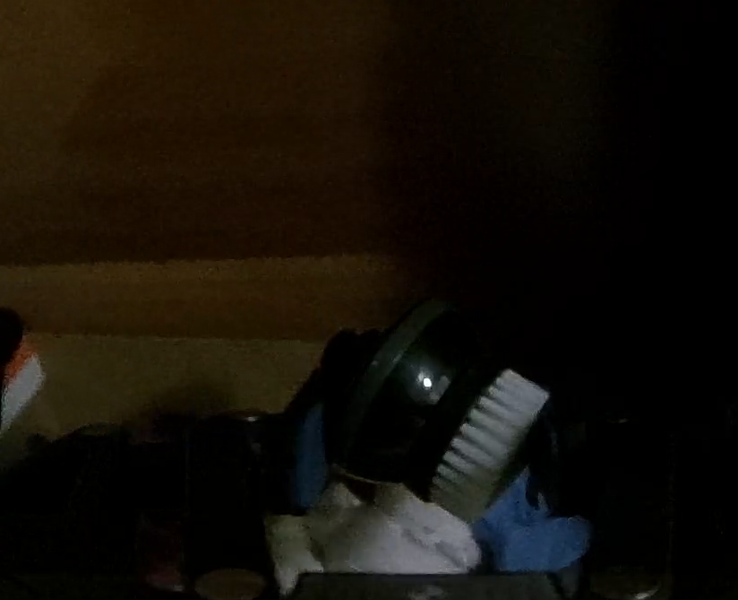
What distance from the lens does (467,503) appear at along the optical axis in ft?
0.367

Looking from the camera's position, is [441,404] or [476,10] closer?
[441,404]

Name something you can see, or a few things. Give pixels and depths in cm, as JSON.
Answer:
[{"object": "round brush", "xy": [469, 420], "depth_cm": 11.1}]

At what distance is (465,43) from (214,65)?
87mm

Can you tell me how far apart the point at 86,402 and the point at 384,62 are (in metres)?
0.176

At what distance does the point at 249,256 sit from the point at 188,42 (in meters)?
0.081

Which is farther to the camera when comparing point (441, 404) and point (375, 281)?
point (375, 281)

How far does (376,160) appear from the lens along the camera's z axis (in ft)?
0.760

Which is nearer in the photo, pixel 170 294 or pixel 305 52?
pixel 305 52

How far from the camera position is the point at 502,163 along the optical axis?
232mm

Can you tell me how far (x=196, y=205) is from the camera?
0.238 metres

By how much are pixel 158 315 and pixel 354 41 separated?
0.421 feet

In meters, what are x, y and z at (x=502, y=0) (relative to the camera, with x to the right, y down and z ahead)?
(0.044, -0.101, 0.207)

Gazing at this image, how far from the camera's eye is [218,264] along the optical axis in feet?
0.814

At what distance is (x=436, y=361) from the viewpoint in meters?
0.117

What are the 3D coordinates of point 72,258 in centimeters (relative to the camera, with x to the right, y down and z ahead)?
(-11.8, -1.4, 24.8)

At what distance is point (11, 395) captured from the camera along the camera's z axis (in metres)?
0.251

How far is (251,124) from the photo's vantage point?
0.741 feet
